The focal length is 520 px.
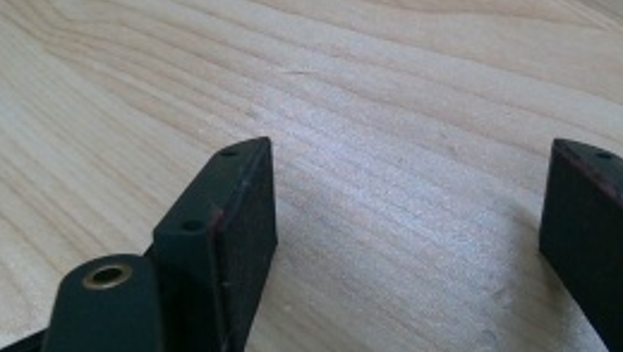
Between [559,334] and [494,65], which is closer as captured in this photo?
[559,334]

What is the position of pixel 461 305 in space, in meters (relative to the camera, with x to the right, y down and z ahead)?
(0.033, 0.028, 0.112)

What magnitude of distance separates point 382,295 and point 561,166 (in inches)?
1.90

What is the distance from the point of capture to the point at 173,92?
0.145 m

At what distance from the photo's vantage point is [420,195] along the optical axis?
0.125 meters

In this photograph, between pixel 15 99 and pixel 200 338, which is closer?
pixel 200 338

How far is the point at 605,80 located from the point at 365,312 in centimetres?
9.1

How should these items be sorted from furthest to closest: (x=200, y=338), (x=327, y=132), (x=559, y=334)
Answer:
1. (x=327, y=132)
2. (x=559, y=334)
3. (x=200, y=338)

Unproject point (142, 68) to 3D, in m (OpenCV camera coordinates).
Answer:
(-0.046, -0.030, 0.150)

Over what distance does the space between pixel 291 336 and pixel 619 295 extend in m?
0.066

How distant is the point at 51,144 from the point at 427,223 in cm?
9.8

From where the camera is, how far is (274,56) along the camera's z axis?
0.483ft

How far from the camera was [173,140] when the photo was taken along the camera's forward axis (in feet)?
0.453

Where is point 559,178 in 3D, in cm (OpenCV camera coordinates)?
(4.4, 0.0, 8.9)

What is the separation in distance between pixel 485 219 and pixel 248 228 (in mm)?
63

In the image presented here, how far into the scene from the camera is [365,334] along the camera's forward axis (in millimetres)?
112

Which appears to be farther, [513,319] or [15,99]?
[15,99]

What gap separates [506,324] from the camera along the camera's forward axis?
0.359 feet

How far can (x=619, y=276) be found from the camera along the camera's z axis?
0.073 metres

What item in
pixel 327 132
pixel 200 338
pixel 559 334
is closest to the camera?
pixel 200 338

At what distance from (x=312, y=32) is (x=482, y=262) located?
0.262 ft

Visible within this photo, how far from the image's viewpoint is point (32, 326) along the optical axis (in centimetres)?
12.0

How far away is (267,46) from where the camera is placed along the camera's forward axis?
149 mm
